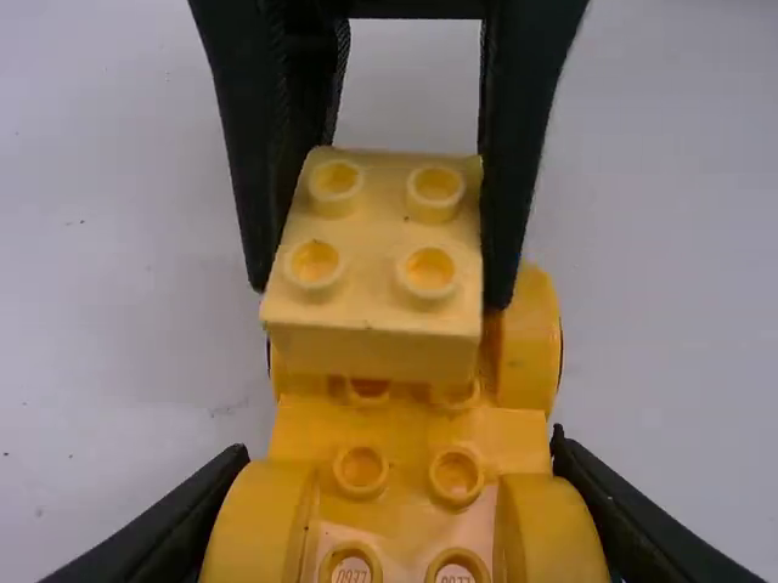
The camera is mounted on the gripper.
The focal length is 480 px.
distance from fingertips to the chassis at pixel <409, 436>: 1.3 cm.
